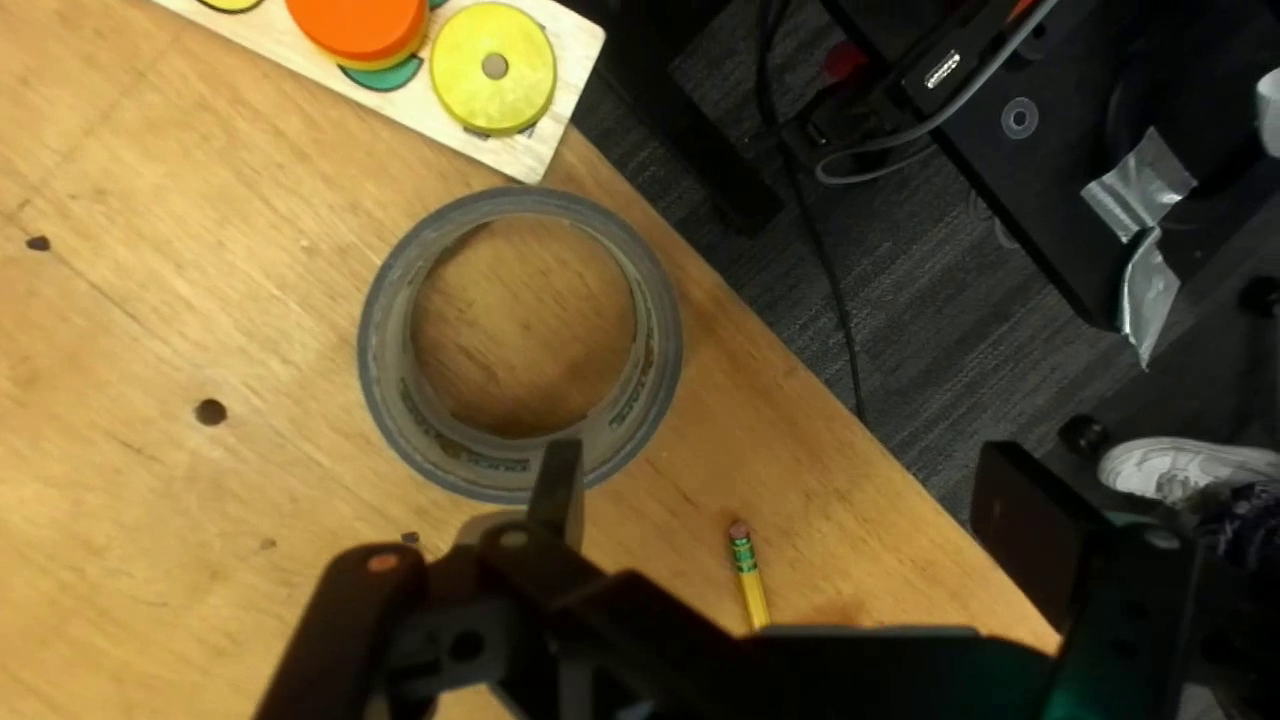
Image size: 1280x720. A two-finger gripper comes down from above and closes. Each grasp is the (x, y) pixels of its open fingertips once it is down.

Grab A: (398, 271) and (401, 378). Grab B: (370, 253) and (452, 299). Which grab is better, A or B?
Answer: B

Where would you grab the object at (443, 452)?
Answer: [[342, 322], [454, 328]]

